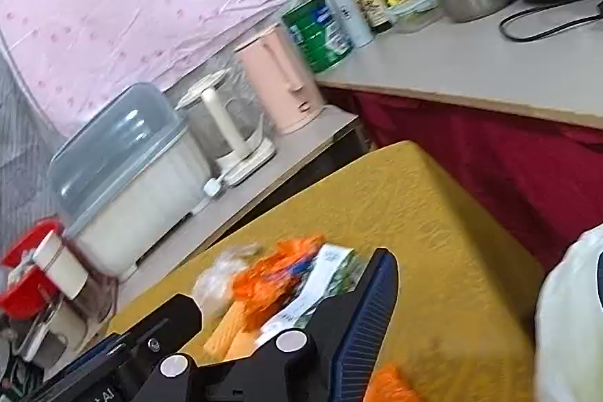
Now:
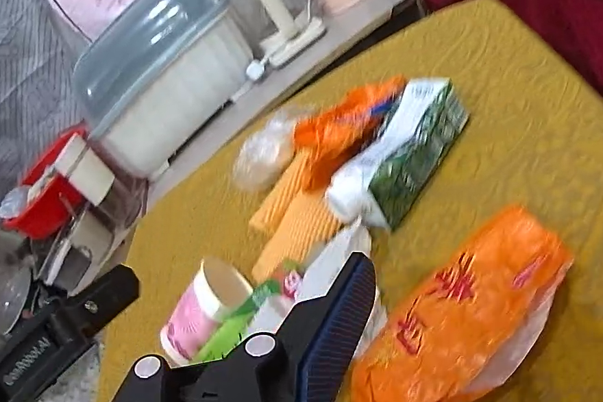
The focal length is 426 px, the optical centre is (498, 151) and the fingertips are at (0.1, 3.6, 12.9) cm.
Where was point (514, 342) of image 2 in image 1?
out of view
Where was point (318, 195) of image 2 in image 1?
[254, 336]
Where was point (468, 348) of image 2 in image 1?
out of view
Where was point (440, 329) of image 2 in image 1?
out of view
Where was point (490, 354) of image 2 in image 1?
out of view
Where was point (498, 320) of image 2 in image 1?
out of view
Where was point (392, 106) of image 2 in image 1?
[309, 267]
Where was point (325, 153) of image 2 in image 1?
[255, 308]
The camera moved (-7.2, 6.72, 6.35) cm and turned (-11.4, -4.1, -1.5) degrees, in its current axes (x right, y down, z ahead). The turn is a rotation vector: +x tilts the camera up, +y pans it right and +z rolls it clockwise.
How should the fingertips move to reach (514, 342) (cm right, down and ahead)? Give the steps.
Match in image 1: out of view, so can't triangulate
Estimated depth ~ 18.6 cm
Right of the camera ~ 0.8 cm
Down from the camera ~ 9.0 cm
From the fingertips = (right, down, depth) - fingertips = (0.8, 9.0, 18.6) - (0.1, 3.6, 12.9) = (0.7, 5.4, 5.7) cm
Between the fingers? no
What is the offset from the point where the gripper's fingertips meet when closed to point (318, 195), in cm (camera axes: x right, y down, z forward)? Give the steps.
Match in image 1: (254, 336)
Lens distortion: too large to triangulate
Estimated depth ~ 32.2 cm
Right of the camera ~ -14.6 cm
Down from the camera ~ 3.6 cm
From the fingertips = (right, down, depth) - fingertips = (-14.6, 3.6, 32.2) - (0.1, 3.6, 12.9) = (-14.7, 0.0, 19.3) cm
Between the fingers? no
